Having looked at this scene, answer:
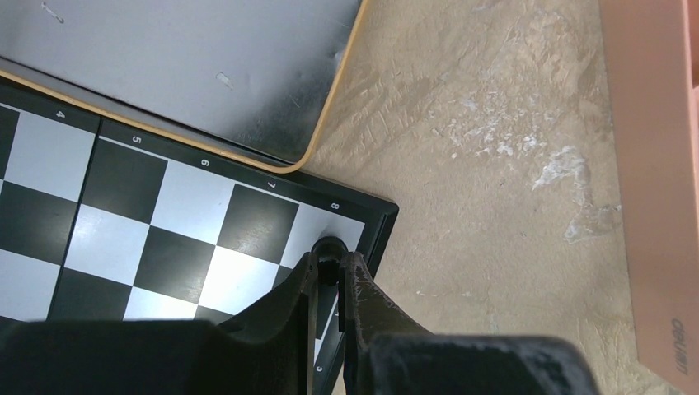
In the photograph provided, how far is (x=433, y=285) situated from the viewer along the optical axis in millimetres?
198

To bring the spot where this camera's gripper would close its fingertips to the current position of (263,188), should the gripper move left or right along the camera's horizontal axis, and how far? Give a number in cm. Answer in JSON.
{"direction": "left", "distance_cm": 3.5}

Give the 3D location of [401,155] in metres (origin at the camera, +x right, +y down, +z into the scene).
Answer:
(0.024, -0.024, 0.186)

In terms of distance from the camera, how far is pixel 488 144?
0.618 feet

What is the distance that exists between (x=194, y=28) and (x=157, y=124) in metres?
0.049

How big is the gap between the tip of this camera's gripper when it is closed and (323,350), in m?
0.046

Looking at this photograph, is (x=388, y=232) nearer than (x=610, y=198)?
Yes

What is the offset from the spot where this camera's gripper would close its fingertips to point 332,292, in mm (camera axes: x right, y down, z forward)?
(-3, 20, 27)

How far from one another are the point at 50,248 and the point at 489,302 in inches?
8.84

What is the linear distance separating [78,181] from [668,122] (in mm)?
271

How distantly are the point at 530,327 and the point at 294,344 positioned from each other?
190 millimetres

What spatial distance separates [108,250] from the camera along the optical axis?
165 mm

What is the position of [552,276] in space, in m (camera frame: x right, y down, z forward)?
(0.114, 0.043, 0.203)

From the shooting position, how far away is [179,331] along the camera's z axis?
0.032 meters

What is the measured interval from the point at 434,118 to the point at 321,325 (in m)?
0.120

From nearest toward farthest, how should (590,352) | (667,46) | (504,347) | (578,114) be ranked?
(504,347) → (667,46) → (578,114) → (590,352)

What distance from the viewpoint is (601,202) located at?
19.8 cm

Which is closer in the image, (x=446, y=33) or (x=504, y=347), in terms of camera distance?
(x=504, y=347)

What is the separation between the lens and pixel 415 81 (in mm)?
181

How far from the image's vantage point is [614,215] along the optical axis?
200mm

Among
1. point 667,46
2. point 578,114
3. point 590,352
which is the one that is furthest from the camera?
point 590,352

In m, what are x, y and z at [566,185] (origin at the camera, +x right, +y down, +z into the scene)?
(0.118, -0.009, 0.195)

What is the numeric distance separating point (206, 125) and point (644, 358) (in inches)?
11.10

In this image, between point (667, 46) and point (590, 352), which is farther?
point (590, 352)

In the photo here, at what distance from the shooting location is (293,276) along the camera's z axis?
113 millimetres

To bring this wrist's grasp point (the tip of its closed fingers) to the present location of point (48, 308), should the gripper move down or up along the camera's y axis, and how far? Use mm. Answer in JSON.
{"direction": "down", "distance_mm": 26}

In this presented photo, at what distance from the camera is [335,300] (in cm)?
17.7
